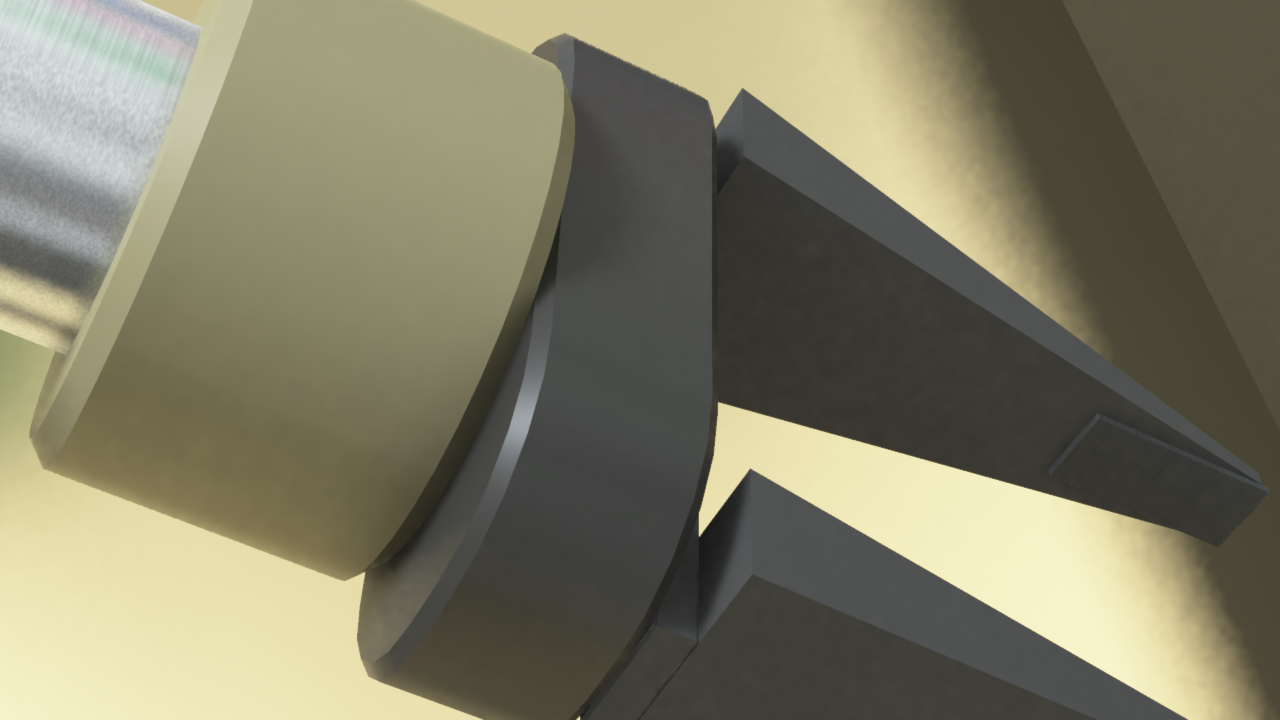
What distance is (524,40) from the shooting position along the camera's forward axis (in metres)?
0.578

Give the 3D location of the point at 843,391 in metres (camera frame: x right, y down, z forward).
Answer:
(0.031, 0.005, 0.350)

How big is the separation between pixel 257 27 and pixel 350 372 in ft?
0.134

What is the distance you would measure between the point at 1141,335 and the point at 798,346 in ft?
0.628

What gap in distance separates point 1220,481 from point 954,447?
42mm

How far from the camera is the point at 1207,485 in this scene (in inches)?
14.13

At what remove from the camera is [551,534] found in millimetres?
258

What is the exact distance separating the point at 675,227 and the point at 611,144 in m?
0.015

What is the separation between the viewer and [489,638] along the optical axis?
0.264m

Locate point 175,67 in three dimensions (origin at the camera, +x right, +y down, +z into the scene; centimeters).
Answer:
(-5.5, -3.5, 27.5)

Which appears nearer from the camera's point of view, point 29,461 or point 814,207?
point 814,207

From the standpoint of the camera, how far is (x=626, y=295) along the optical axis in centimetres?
27.7

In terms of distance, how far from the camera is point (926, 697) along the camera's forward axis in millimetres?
278

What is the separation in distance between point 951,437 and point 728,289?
0.045 metres

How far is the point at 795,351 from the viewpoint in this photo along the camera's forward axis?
346 mm

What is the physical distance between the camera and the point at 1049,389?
1.145 feet

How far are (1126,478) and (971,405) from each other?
0.093 ft

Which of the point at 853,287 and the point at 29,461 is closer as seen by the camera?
the point at 853,287

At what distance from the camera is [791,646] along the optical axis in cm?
26.8

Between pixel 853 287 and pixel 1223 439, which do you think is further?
pixel 1223 439

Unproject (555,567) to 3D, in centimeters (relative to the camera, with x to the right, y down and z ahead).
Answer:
(-0.9, 2.3, 25.9)
